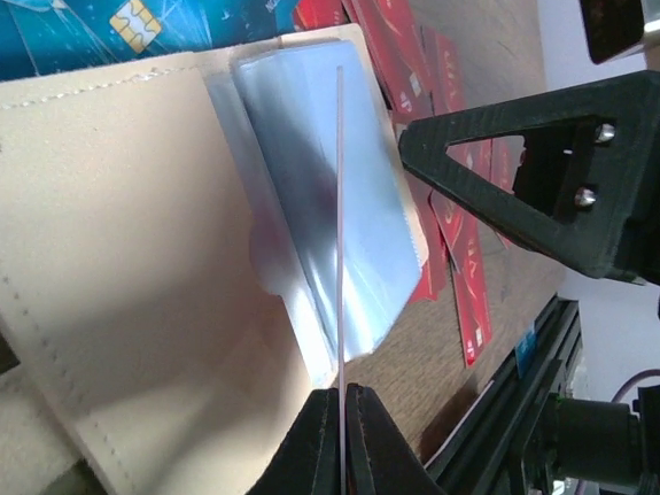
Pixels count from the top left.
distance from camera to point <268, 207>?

Its depth is about 11.8 cm.

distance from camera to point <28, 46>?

Its depth is about 8.3 cm.

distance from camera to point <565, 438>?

Its depth is about 34.4 cm.

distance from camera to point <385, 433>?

Its depth is about 6.9 cm.

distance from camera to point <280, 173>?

Its depth is about 12.3 cm.

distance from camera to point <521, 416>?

Its depth is about 33.9 cm.

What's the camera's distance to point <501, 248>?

Point <501, 248> sits about 33.6 cm away.

